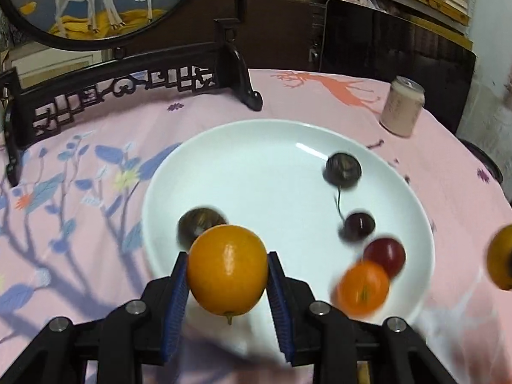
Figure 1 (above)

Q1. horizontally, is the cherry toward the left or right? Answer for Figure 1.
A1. right

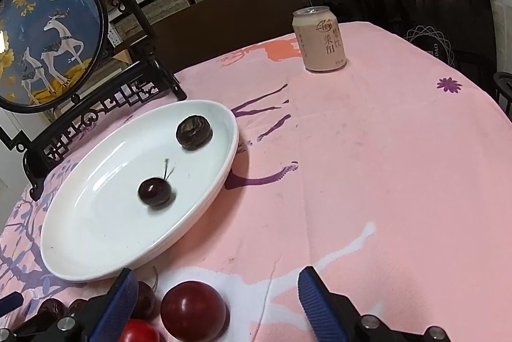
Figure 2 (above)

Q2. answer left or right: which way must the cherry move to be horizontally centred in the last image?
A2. right

